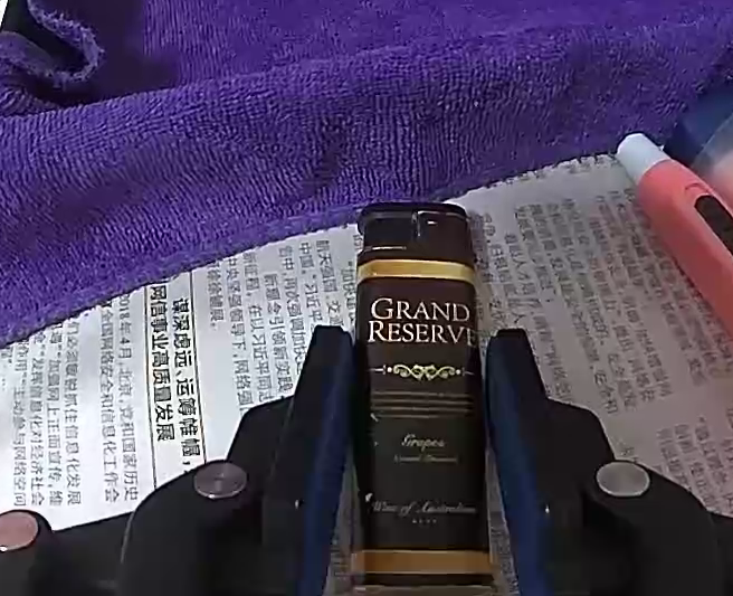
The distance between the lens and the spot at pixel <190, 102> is 0.12 meters.
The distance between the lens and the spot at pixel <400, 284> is 0.13 meters.
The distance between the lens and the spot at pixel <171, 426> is 0.13 meters.
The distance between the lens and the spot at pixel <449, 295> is 0.13 meters.
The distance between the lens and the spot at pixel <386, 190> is 0.14 meters.
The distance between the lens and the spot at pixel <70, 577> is 0.07 meters.
